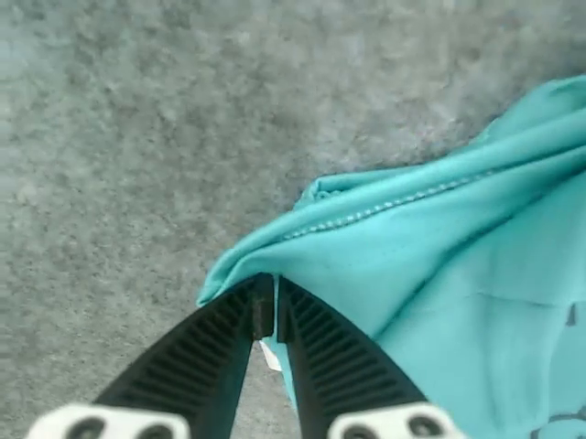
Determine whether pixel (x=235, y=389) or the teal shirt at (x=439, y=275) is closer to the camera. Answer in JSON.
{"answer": "pixel (x=235, y=389)"}
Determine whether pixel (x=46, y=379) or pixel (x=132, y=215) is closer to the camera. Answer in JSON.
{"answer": "pixel (x=132, y=215)"}
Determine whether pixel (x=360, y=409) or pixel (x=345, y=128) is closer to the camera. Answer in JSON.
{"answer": "pixel (x=360, y=409)"}
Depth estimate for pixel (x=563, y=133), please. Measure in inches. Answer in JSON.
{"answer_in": 4.1}
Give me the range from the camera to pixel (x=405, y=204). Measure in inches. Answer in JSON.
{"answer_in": 4.6}
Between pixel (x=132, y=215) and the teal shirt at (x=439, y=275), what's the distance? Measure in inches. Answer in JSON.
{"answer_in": 3.9}
